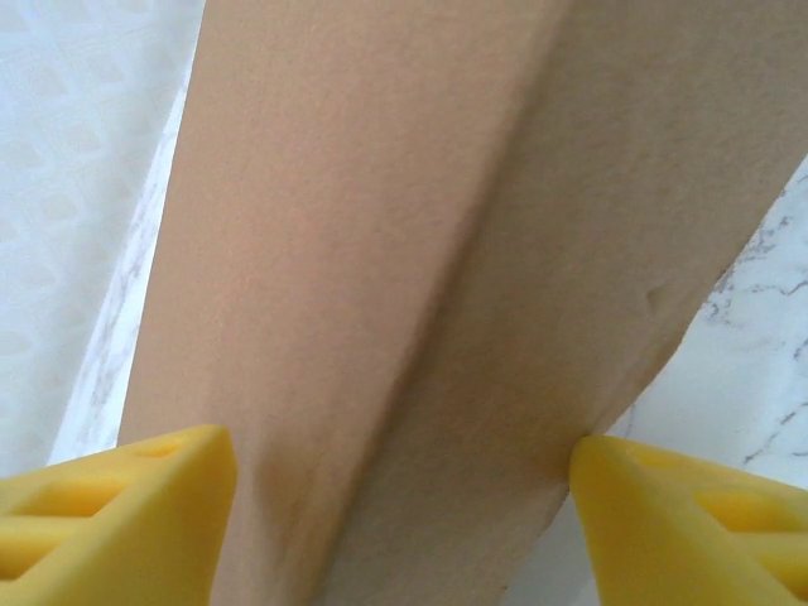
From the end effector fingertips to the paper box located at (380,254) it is 4.6 cm.
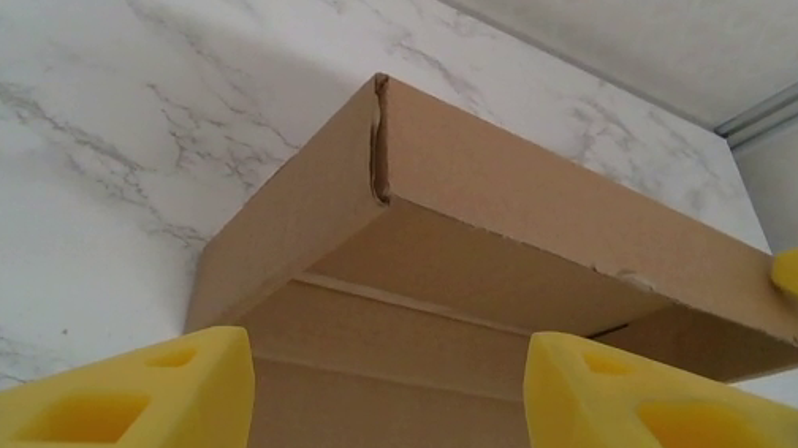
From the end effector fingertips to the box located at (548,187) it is 15.7 cm.
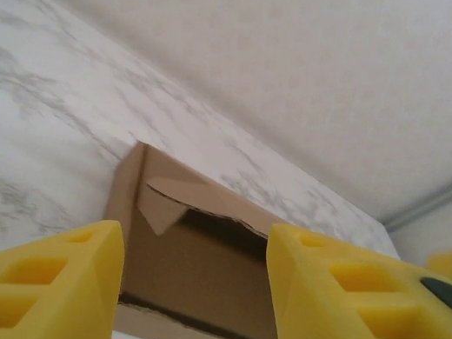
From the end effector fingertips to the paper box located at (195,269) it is 27.4 cm.
